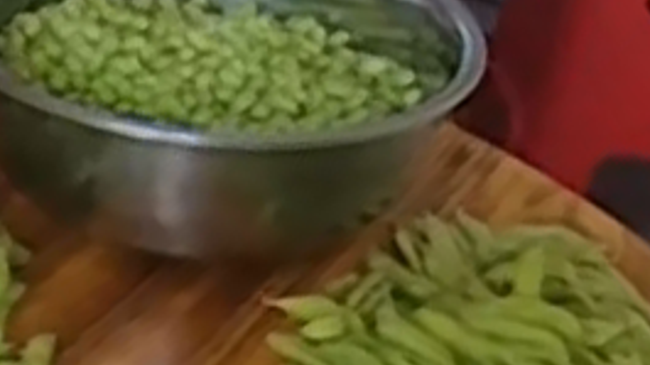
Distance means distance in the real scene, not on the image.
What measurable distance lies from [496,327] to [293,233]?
0.387 ft

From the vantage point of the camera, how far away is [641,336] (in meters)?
0.695

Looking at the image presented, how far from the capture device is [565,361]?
64.5 cm

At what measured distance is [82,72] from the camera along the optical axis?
0.762 meters

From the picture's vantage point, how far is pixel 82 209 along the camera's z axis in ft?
2.367

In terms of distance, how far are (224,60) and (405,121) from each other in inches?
3.88

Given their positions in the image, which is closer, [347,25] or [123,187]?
[123,187]

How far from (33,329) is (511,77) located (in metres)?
2.043

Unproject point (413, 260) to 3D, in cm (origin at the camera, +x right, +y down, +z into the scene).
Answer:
(4.2, 3.8, 75.5)

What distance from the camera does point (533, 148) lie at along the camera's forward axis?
2630mm

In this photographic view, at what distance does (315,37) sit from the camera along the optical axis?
33.49 inches

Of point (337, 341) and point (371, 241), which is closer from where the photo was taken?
point (337, 341)

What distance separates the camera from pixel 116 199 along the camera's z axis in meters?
0.713

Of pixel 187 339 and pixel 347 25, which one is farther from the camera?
pixel 347 25

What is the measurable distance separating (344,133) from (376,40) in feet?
0.405

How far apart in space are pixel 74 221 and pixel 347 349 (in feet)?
0.514

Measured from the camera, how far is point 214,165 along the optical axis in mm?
697

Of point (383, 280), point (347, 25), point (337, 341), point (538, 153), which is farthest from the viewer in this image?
point (538, 153)

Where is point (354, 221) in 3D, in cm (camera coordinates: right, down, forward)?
(1.4, 1.9, 75.7)

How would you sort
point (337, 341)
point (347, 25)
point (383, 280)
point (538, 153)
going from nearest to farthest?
point (337, 341) → point (383, 280) → point (347, 25) → point (538, 153)

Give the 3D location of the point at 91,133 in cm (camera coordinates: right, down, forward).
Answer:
(-10.5, -2.2, 69.4)

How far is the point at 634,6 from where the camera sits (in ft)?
7.363

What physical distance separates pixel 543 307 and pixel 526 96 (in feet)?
6.425
